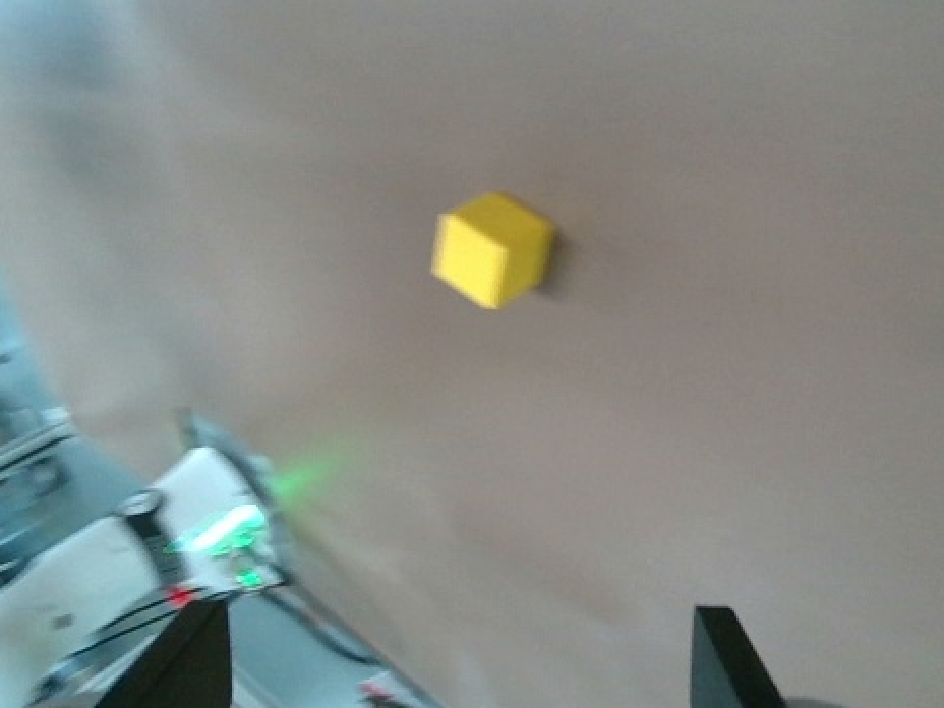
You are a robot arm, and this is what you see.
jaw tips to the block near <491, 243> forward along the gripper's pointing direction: 0.31 m
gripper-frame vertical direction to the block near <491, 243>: up
